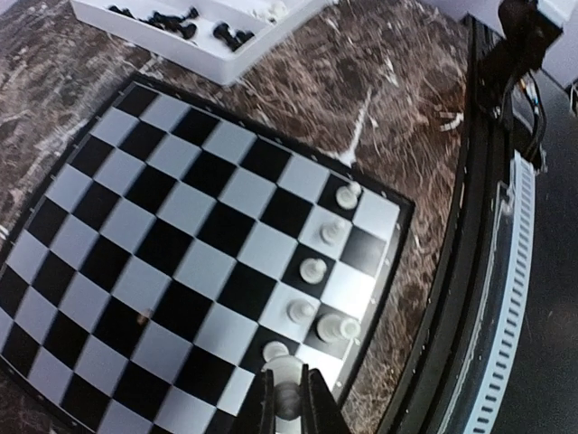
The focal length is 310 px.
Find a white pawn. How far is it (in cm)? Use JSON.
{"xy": [313, 268], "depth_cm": 20.7}
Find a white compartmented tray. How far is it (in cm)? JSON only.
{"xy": [203, 54], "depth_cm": 24.5}
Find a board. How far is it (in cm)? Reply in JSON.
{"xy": [153, 257], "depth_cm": 19.5}
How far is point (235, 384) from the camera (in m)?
0.177
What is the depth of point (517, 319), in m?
0.237
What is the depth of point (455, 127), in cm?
30.8
